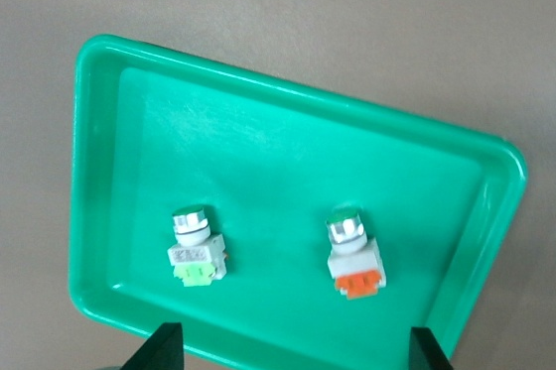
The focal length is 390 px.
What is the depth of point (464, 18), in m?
0.256
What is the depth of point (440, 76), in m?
0.269
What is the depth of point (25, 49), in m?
0.313
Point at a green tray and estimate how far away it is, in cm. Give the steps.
Position in the image: (177, 129)
Edges: (73, 177), (481, 289)
Size in the image = √((481 - 73)² + (289 - 177)²) = 423 px
Actual size ≈ 33.3 cm
Depth = focal length × actual size / size in the image = 390 × 33.3 / 423 = 30.7 cm
